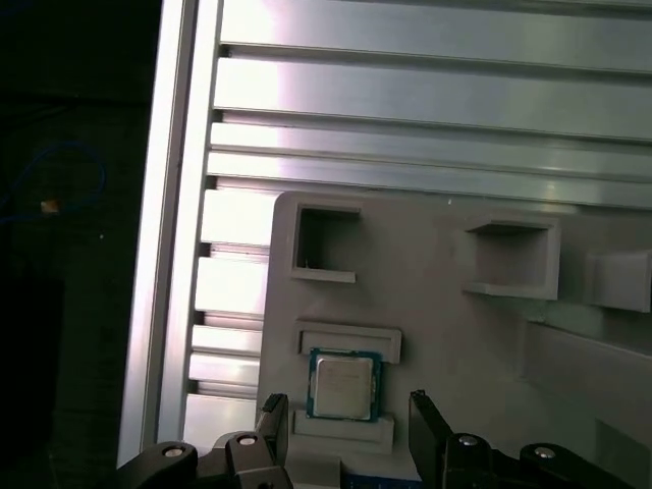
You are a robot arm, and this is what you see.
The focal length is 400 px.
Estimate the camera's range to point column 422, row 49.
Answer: Estimated at 23.7 centimeters.
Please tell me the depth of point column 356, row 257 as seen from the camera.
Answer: Close to 22.6 centimeters.
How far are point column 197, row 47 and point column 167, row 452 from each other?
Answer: Looks like 22.8 centimeters.
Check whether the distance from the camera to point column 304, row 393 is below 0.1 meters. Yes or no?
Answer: no
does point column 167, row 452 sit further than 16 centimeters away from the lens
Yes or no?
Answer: no
